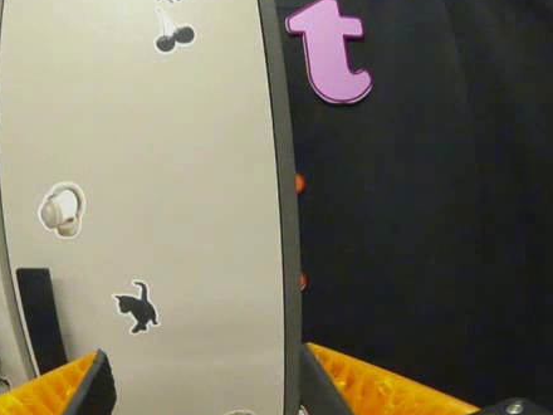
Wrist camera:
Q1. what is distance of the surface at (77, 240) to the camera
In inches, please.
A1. 11.8 inches.

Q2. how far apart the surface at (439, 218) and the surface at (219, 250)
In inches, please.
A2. 30.8 inches.

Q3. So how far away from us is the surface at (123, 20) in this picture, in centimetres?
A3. 30.7 centimetres.

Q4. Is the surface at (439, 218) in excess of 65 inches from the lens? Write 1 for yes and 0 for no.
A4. 0

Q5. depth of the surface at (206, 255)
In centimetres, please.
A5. 34.0 centimetres.

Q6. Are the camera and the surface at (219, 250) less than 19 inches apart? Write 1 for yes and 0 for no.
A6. 1

